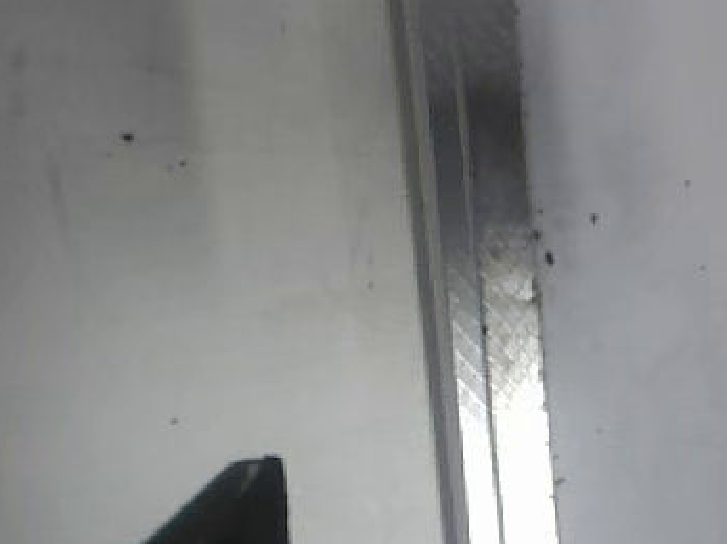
Q: Could you estimate how far the surface at [258, 488] is from the camera? Tell me briefly.
A: Its depth is about 108 millimetres.
Q: I'd like the distance from the camera to the surface at [363, 400]. Tell me briefly.
A: 186 millimetres from the camera.
Q: Please tell me the depth of the surface at [539, 258] as seen from the camera. Tell me briefly.
A: Its depth is about 180 millimetres.
Q: how much behind the surface at [254, 540] is the surface at [430, 423]
Tell me briefly.
A: Roughly 82 millimetres.
Q: Compute the depth of the surface at [623, 296] in camera coordinates. Tell me briefly.
A: About 183 millimetres.
Q: What's the distance to the surface at [612, 532] from the camera position? Tell me briefly.
A: I'd estimate 191 millimetres.
